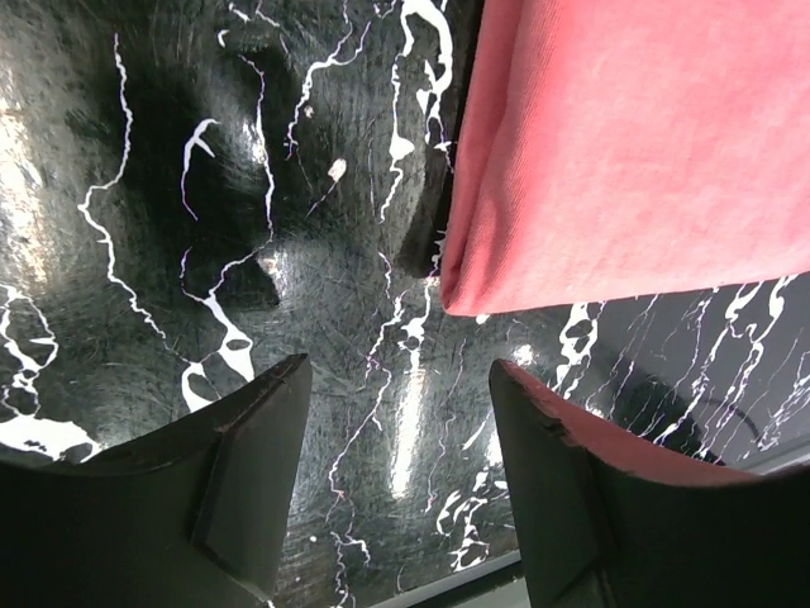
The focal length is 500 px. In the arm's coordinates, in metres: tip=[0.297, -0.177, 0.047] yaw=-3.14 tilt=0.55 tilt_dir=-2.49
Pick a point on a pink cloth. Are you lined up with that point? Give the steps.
Pink cloth: at (634, 157)
Spot straight below the gripper: (357, 314)
Gap right in the picture ≈ 0.087 m
Gap up in the picture ≈ 0.054 m
Picture right, in the arm's axes = (cos(yaw), sin(yaw)) = (cos(-3.14), sin(-3.14)) = (-1.000, -0.002)
Picture up, in the arm's axes = (-sin(yaw), cos(yaw)) = (0.002, -1.000)
Move = gap right * picture right + gap up * picture up = 0.087 * (-1.000, -0.002) + 0.054 * (0.002, -1.000) = (-0.087, -0.054) m
New position = tip + move = (0.297, -0.177) + (-0.087, -0.054) = (0.210, -0.231) m
Distance to move = sqrt((-0.087)^2 + (-0.054)^2) = 0.102 m
Lined up (within 0.02 m)? 0.102 >= 0.02, so no
